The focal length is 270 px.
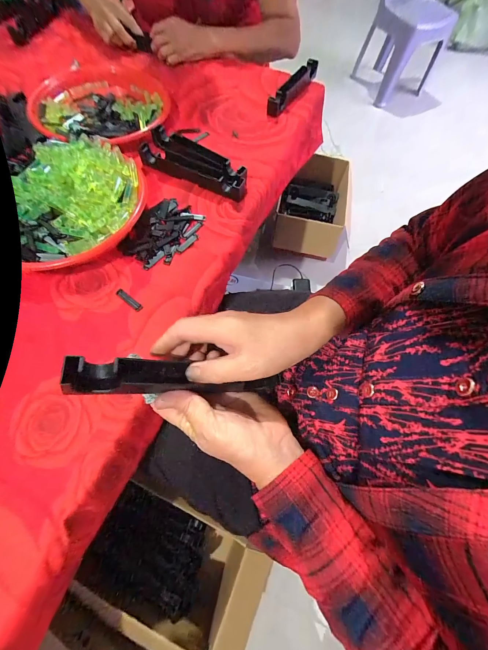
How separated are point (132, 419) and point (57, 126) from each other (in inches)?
21.51

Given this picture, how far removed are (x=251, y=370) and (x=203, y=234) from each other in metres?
0.281

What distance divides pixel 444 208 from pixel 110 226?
406mm

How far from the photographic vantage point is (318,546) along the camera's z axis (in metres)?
0.218

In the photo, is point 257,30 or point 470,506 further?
point 257,30

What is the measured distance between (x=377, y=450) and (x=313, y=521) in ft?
0.266

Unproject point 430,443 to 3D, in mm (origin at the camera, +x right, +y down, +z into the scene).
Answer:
(122, 78, 179)

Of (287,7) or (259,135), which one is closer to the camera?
(259,135)

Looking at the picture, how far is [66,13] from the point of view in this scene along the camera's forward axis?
0.642m

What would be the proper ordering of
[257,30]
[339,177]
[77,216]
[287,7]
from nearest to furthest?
1. [77,216]
2. [257,30]
3. [287,7]
4. [339,177]

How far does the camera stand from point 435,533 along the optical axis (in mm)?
148

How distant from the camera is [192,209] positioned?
0.446 metres

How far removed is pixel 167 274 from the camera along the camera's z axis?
39.9 cm

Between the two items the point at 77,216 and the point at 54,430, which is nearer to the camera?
the point at 54,430

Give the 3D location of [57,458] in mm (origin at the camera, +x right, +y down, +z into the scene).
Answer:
(-207, 148, 302)

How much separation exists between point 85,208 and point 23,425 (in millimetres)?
299

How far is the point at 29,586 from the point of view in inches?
10.56

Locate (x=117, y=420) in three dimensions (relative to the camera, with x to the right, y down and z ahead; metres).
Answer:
(-0.149, 0.112, 0.320)

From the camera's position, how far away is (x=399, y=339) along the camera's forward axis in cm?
22.0

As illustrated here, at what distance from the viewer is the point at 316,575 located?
21.6 centimetres

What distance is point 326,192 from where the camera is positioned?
1093 mm

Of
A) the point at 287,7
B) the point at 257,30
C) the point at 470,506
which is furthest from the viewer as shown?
the point at 287,7

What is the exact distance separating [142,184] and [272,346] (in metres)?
0.366
